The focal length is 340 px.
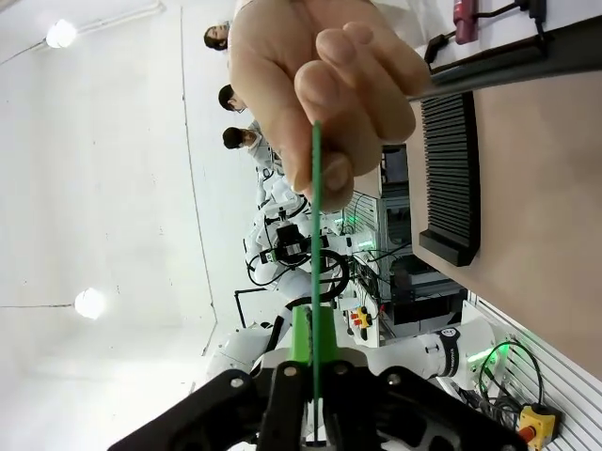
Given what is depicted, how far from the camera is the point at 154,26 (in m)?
4.209

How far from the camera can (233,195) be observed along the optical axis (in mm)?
5022

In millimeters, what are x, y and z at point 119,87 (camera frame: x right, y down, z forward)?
(-2791, -2225, 4358)

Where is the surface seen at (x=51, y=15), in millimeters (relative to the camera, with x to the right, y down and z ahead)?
(-3752, -3256, 3277)

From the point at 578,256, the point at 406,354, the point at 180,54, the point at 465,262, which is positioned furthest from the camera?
the point at 180,54

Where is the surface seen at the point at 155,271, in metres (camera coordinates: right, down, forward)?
(-2.340, 0.611, 5.071)

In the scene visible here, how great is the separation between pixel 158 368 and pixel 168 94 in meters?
3.948

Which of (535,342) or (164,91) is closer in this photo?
(535,342)

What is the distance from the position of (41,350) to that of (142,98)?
4.478 metres

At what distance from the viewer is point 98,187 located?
15.217 feet

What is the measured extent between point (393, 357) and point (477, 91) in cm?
59.9

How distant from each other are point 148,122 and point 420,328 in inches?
179.21

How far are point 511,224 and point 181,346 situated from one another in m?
5.034

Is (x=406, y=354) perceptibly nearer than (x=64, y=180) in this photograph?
Yes

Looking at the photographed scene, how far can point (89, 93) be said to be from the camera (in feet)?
14.068

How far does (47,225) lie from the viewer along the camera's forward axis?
458.3 cm

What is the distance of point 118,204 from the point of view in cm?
475.6

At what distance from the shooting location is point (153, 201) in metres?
4.840

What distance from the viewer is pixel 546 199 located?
1.236 ft

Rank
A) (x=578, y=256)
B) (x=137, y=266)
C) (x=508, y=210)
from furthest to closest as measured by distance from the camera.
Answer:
(x=137, y=266), (x=508, y=210), (x=578, y=256)

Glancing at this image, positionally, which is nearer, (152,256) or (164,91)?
(164,91)

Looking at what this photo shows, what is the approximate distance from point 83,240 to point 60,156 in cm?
143.1

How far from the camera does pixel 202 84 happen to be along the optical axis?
179.40 inches
